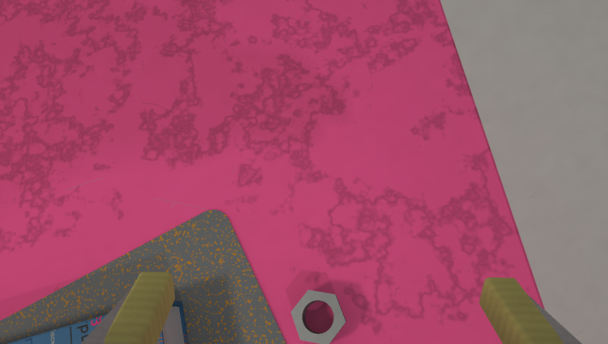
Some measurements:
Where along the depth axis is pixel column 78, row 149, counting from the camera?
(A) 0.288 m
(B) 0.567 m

A

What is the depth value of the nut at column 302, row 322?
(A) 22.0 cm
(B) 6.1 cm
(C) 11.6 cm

A

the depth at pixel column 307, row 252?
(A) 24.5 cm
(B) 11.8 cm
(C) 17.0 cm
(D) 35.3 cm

A

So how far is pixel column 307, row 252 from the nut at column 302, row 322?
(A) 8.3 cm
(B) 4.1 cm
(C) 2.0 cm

B

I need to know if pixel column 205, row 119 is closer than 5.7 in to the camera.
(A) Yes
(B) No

B

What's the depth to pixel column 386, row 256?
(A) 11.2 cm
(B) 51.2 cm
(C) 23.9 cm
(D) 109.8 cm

C

